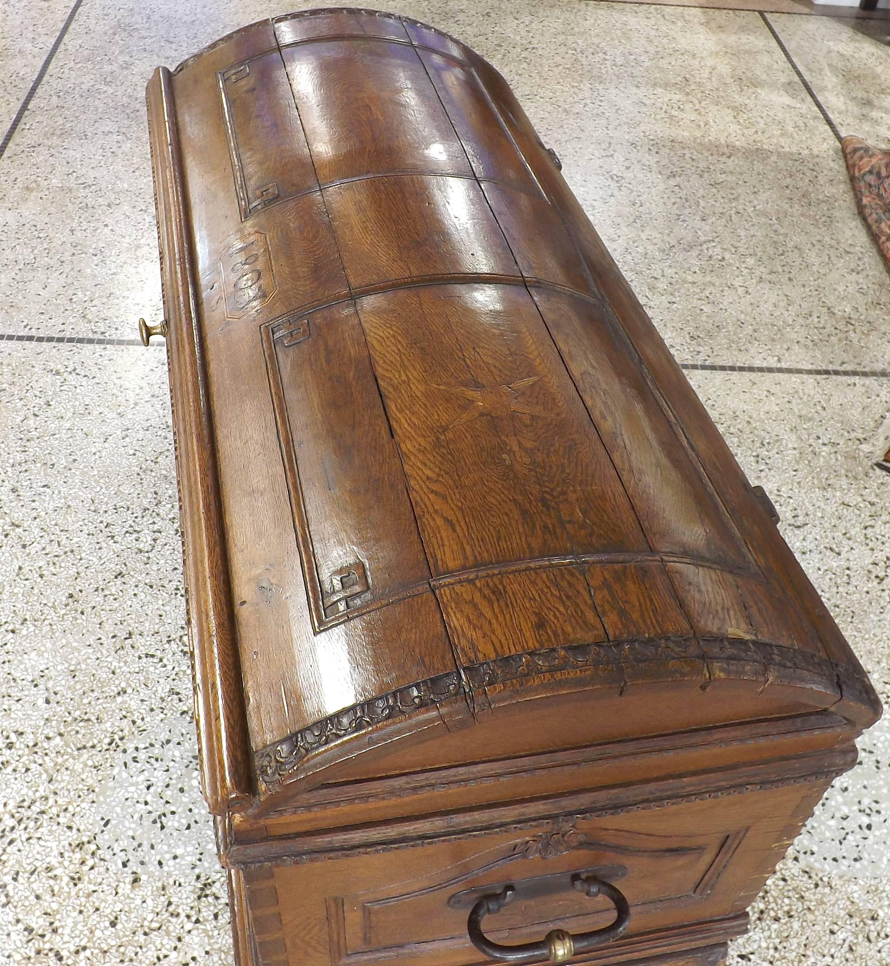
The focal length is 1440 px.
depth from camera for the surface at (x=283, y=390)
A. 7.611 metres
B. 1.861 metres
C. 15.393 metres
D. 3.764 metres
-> B. 1.861 metres
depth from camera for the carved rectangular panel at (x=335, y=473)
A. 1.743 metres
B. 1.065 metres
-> A. 1.743 metres
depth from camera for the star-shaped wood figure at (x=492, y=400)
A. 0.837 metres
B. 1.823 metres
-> B. 1.823 metres
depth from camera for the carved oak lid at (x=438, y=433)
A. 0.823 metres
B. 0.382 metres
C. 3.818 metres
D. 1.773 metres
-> D. 1.773 metres
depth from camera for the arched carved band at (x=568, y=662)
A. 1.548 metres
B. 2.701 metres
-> A. 1.548 metres
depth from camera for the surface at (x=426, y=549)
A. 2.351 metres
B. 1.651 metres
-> B. 1.651 metres
